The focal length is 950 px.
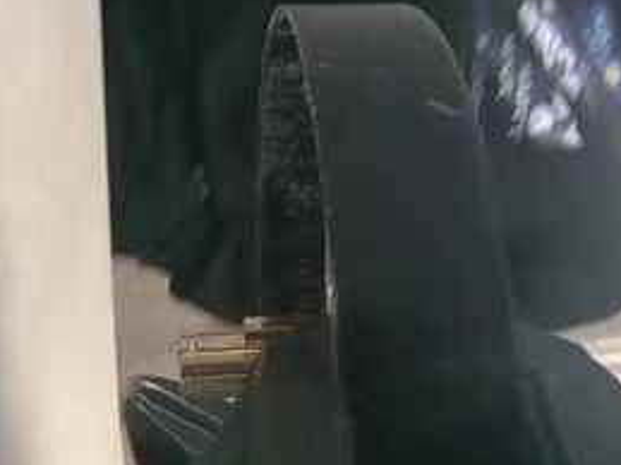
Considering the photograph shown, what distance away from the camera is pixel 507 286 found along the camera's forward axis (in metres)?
0.081

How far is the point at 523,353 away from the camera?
0.081 meters

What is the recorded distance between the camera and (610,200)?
0.904 meters

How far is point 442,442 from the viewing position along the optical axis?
0.250 ft

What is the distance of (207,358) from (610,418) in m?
0.072

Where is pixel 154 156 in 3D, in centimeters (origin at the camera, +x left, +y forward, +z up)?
(14.6, 89.6, 7.0)

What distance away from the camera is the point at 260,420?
0.071 m

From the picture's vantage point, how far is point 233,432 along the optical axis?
0.235ft

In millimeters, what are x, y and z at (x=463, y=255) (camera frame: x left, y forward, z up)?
(-13, 81, -2)

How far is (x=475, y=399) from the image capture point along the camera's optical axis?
0.077 metres

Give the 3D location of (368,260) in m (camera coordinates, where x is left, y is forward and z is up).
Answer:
(-0.005, 0.080, -0.002)

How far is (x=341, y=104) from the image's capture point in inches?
3.49

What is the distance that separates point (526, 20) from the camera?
0.860 m
